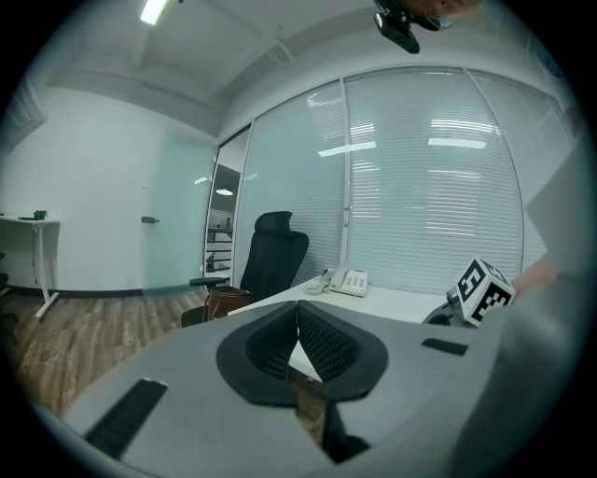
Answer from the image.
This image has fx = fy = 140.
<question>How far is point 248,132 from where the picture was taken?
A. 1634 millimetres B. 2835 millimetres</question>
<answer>A.</answer>
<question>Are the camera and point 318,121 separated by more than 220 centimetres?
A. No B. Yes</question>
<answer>A.</answer>
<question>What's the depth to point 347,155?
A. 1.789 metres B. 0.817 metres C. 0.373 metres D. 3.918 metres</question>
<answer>B.</answer>
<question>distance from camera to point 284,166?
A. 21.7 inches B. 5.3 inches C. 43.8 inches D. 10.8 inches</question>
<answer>C.</answer>
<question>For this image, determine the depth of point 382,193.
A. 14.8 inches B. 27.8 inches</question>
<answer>B.</answer>
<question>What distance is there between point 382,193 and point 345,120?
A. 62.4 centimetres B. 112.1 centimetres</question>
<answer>A.</answer>
